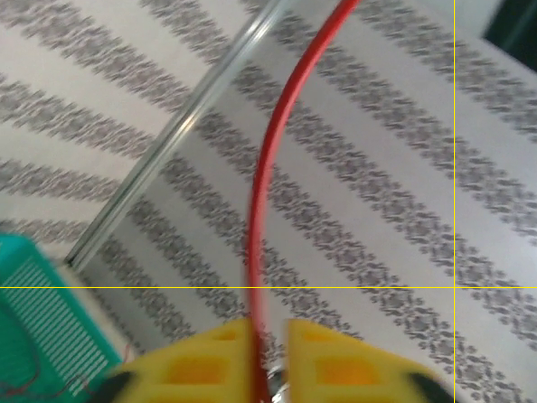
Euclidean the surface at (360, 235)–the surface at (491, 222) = 231 millimeters
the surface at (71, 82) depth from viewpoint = 568 millimeters
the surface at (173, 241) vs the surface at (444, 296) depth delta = 179 millimeters
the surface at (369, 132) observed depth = 704 millimeters
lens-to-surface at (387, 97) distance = 696 millimeters
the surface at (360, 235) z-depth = 702 millimeters
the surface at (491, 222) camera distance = 632 millimeters
